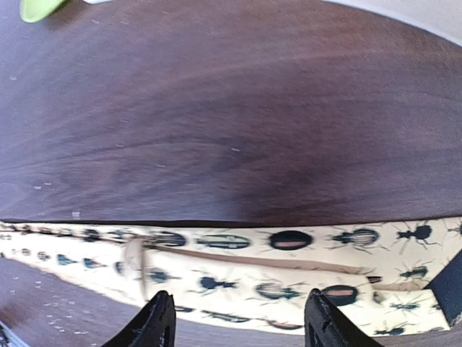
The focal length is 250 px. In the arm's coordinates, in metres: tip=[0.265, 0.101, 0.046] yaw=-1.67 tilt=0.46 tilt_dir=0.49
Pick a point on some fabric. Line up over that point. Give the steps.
Fabric: pixel (242, 277)
Where the gripper would land: (255, 270)
Error right in the image: about -0.006 m
Error up in the image: about -0.006 m
Image right, in the arm's axes = (cos(yaw), sin(yaw)) = (cos(-1.67), sin(-1.67)) = (-0.099, -0.995)
Image up, in the arm's axes = (-sin(yaw), cos(yaw)) = (0.995, -0.099)
Move = error right * image right + error up * image up = -0.006 * (-0.099, -0.995) + (-0.006) * (0.995, -0.099) = (-0.005, 0.007) m
Target = tip + move = (0.265, 0.101) + (-0.005, 0.007) = (0.260, 0.108) m
Length of the move = sqrt((-0.005)^2 + 0.007^2) = 0.009 m
Lined up before moving (within 0.02 m)? 0.009 < 0.02, so yes
